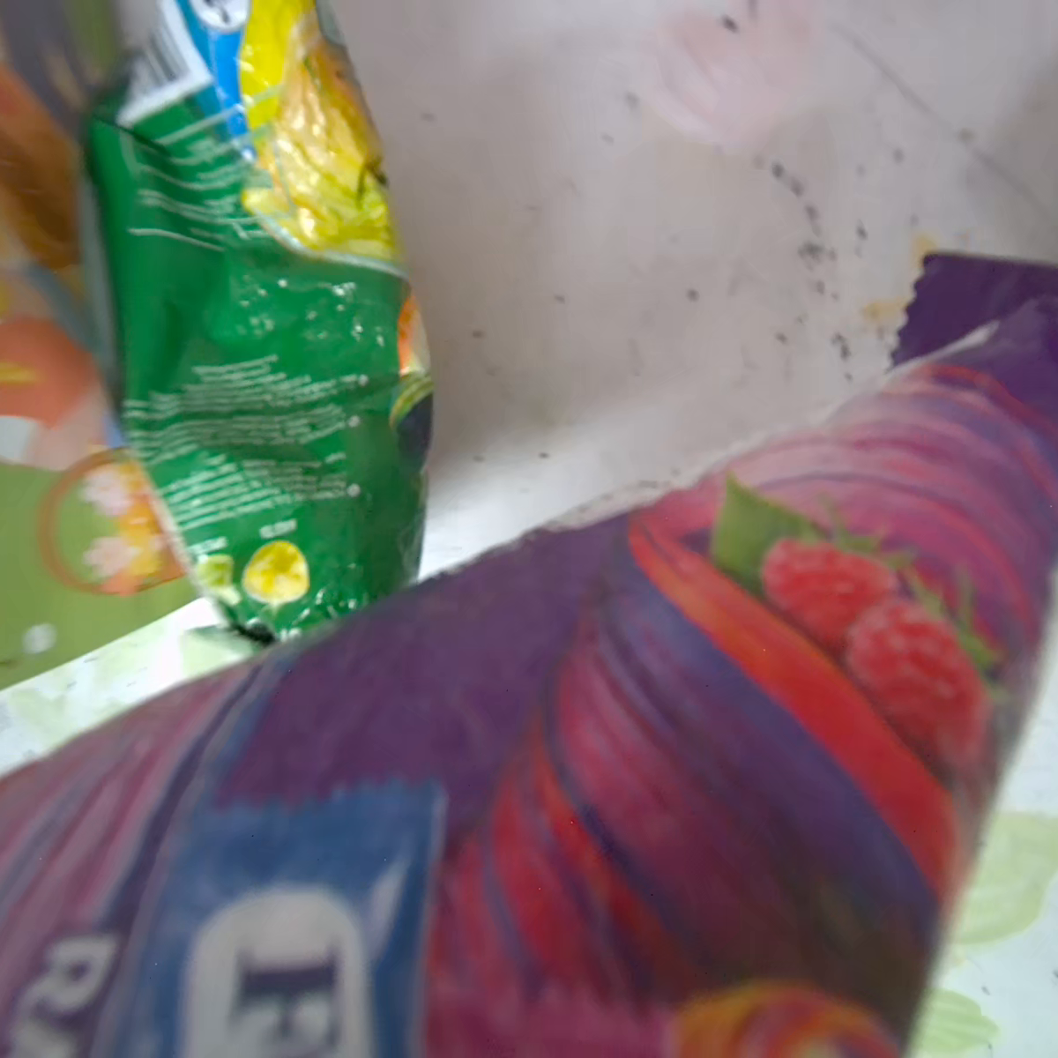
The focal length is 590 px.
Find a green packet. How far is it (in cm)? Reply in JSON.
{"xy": [268, 336], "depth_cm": 13.8}
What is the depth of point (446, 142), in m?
0.16
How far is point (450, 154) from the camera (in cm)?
15.6
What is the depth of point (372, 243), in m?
0.14
